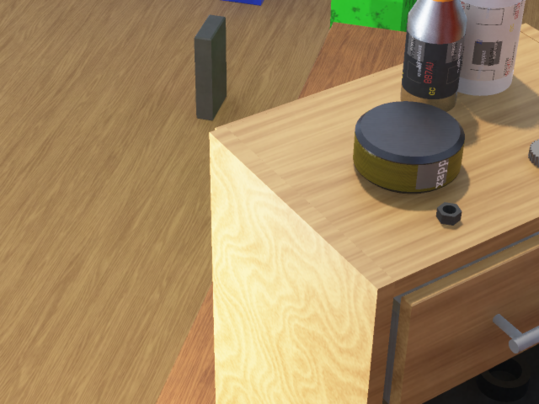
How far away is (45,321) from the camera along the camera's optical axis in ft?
8.802

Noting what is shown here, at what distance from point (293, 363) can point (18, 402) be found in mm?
1666

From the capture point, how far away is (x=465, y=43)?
96.1 cm

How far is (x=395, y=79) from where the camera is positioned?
100.6cm

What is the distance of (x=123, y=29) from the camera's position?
3.800 meters

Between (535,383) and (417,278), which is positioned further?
(535,383)

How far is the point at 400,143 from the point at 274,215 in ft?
0.364

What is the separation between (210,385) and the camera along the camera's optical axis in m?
1.455

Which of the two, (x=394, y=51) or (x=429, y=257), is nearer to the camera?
(x=429, y=257)

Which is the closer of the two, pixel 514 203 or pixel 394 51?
pixel 514 203

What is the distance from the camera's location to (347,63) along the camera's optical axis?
2.094 m

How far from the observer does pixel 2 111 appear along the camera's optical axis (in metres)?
3.394

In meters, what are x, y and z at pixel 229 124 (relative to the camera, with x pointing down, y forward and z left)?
(-0.064, 0.946, 0.033)

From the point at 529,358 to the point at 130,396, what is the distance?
1.529 m

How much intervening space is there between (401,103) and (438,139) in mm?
56

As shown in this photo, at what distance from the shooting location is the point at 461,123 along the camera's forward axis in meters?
0.952

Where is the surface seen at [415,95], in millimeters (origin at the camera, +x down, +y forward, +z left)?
(-89, 956, -122)
